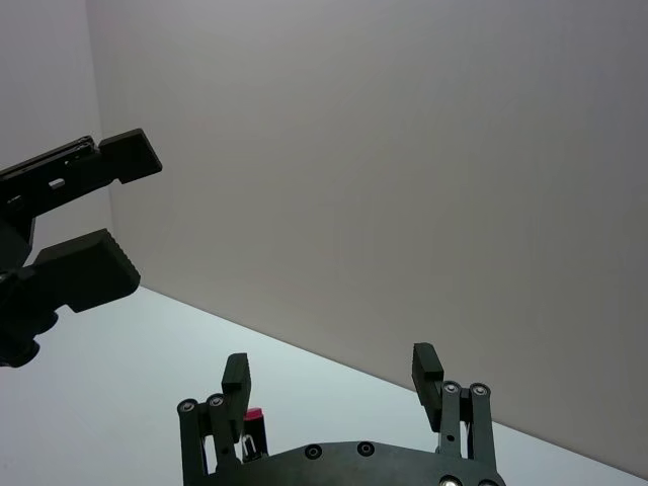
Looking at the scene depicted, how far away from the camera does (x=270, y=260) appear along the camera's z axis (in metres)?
0.651

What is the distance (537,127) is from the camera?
37.9 centimetres

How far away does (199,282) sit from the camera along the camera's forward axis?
79.7 cm

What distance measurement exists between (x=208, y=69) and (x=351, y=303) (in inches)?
17.23

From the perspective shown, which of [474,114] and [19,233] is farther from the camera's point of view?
[474,114]

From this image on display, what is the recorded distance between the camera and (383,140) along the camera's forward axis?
0.482 m

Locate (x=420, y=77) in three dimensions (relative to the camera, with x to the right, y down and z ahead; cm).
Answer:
(10.9, -18.3, 43.8)

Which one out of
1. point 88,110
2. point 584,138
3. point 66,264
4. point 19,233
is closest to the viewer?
point 66,264

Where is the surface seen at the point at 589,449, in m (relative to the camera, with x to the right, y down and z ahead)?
(0.277, 0.213, 0.409)

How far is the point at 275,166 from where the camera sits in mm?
599

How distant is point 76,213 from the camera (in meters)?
0.854

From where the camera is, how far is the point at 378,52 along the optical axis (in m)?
0.461

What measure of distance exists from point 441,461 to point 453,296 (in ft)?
1.306

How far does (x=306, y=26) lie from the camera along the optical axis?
51.3 cm

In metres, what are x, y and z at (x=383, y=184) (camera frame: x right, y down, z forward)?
(0.076, -0.073, 0.495)

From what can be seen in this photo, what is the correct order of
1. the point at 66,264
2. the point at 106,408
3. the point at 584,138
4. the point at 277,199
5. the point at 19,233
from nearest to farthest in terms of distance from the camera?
the point at 66,264
the point at 19,233
the point at 584,138
the point at 106,408
the point at 277,199

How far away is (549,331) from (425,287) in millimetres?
139

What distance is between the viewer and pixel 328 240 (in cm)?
56.8

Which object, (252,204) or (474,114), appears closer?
(474,114)

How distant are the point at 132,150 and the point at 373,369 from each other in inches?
18.84

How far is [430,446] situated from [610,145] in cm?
34.5

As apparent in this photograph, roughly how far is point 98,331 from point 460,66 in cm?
70.3

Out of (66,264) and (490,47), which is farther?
(490,47)
